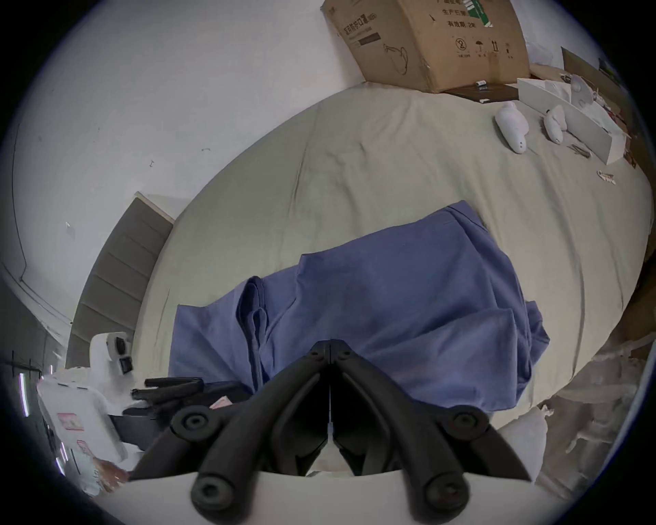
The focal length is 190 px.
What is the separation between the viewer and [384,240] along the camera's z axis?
179 millimetres

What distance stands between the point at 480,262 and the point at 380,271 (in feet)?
0.285

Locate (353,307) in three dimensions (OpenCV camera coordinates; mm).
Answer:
(22, 38, 163)

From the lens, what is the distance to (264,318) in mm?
208

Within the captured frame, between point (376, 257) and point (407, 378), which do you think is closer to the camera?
point (407, 378)

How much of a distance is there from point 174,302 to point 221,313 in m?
0.293

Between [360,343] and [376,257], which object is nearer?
[360,343]

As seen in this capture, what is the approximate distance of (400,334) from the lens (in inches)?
5.27

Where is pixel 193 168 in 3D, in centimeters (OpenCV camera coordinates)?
(-79.2, -55.8, 88.1)

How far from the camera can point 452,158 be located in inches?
8.11

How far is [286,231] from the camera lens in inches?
11.09

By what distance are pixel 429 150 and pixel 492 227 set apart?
160mm

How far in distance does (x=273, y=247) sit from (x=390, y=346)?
0.212 m

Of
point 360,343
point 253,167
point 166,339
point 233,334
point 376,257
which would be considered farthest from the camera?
point 253,167

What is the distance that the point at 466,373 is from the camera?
99mm

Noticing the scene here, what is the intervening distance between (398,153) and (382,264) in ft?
0.656

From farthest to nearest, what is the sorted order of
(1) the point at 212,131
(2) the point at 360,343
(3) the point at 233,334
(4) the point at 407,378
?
(1) the point at 212,131, (3) the point at 233,334, (2) the point at 360,343, (4) the point at 407,378

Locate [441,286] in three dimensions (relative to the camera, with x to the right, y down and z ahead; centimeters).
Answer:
(9.0, 1.9, 13.7)

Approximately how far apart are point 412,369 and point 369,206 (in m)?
0.184

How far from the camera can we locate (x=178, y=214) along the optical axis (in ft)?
3.510

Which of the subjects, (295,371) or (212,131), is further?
(212,131)

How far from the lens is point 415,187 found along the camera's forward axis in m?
0.212

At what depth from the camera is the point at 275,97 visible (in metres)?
0.709
